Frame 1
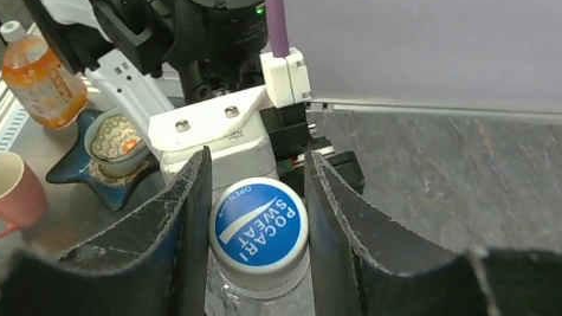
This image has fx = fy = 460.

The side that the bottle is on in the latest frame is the left.
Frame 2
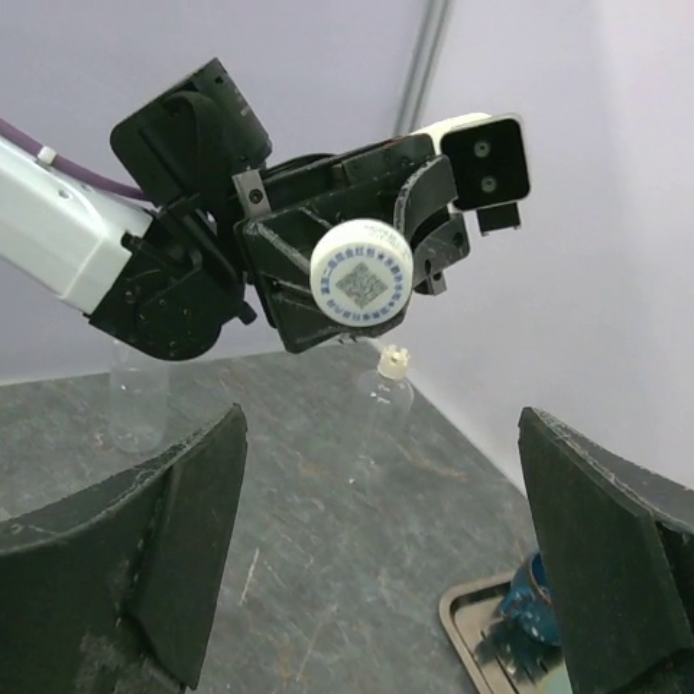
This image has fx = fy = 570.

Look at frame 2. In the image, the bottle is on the left.
